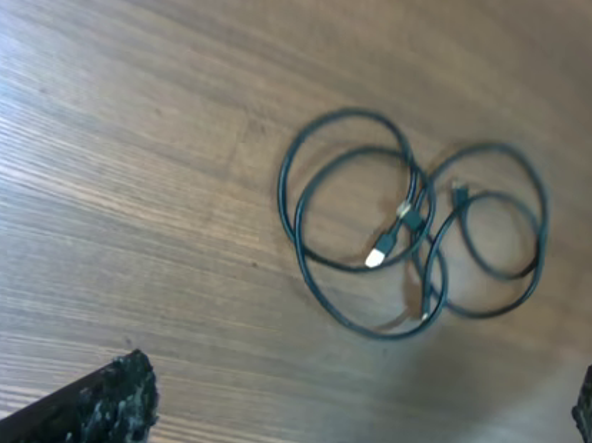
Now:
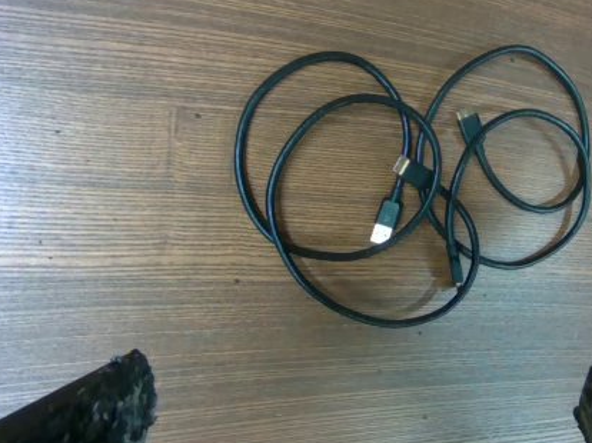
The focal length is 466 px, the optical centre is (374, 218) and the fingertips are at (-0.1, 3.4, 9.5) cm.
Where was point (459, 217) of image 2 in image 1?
[437, 263]
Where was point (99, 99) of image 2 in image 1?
[195, 97]
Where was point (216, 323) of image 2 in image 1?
[229, 295]
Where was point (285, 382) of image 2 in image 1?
[268, 361]
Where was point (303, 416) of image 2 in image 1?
[274, 395]
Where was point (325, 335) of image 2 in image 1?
[311, 330]
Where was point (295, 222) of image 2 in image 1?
[313, 231]
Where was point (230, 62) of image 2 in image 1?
[297, 98]
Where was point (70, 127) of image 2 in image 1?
[169, 111]
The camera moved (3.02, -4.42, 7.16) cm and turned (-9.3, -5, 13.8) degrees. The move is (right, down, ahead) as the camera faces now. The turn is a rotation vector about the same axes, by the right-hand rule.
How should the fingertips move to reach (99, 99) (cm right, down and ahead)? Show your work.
In image 1: (195, 97)
Lens distortion: small
Without the rotation = (195, 97) rotated by (9.3, 5, -13.8) degrees = (200, 62)
Parallax in x = 200 - 99 = 101 px
Pixels from centre = 200 - 374 = -174 px
Depth = (focal length * move right - pixels from centre * move ahead) / parallax = (466 * 3.02 - (-174) * 7.16) / 101 = (1407.32 - (-1245.84)) / 101 = 2653.16 / 101 = 26.3 cm
Right of the camera ≈ -15.7 cm
Down from the camera ≈ -6.8 cm
From the fingertips = (right, down, depth) - fingertips = (-15.7, -6.8, 26.3) - (-0.1, 3.4, 9.5) = (-15.6, -10.2, 16.8) cm
Would closing now pinch that exact spot? no
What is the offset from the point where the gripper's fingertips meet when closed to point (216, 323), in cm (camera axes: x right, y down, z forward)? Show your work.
In image 1: (229, 295)
Lens distortion: small
Without the rotation = (229, 295) rotated by (9.3, 5, -13.8) degrees = (287, 245)
Parallax in y = 245 - 323 = -78 px
Pixels from centre = 245 - 218 = 27 px
Depth = (focal length * move down - pixels from centre * move ahead) / parallax = (466 * (-4.42) - 27 * 7.16) / (-78) = (-2059.72 - 193.32) / (-78) = -2253.04 / (-78) = 28.9 cm
Right of the camera = (x - centre x) * depth / focal length = (216 - 374) * 28.9 / 466 = -9.8 cm
Down from the camera = (y - centre y) * depth / focal length = (323 - 218) * 28.9 / 466 = 6.5 cm
From the fingertips = (right, down, depth) - fingertips = (-9.8, 6.5, 28.9) - (-0.1, 3.4, 9.5) = (-9.7, 3.1, 19.4) cm
Would closing now pinch that exact spot? no
